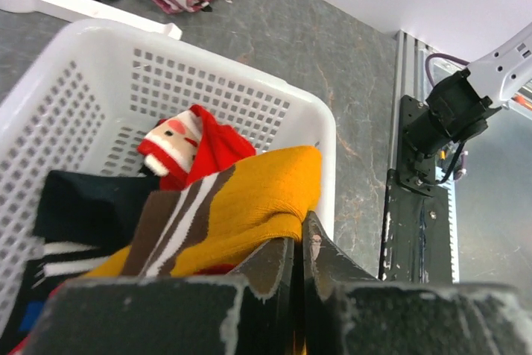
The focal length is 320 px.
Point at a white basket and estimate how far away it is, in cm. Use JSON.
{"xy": [115, 77], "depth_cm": 32.2}
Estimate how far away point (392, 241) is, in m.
0.44
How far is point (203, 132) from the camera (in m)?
0.31
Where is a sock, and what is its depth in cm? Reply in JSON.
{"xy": [91, 205], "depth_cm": 26.2}
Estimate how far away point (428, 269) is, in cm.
44.3
